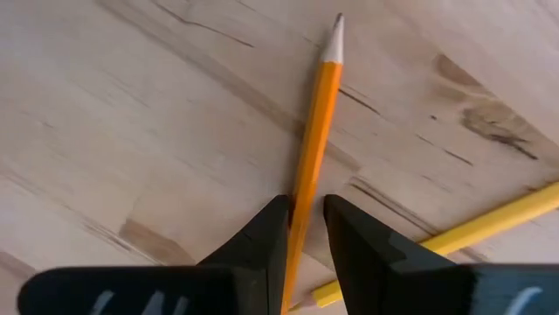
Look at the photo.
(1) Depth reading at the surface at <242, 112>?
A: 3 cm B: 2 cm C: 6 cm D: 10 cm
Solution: D
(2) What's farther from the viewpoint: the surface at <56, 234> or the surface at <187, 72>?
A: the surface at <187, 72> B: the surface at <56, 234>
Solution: B
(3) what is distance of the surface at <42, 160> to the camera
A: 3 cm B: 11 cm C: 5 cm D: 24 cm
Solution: B
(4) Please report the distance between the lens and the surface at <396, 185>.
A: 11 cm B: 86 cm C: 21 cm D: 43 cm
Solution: A
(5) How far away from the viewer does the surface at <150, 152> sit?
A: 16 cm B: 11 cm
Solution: B
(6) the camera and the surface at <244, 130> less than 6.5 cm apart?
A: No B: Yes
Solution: A
